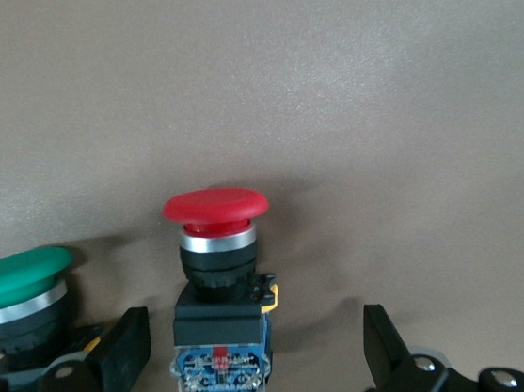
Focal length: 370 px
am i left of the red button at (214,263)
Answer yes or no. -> No.
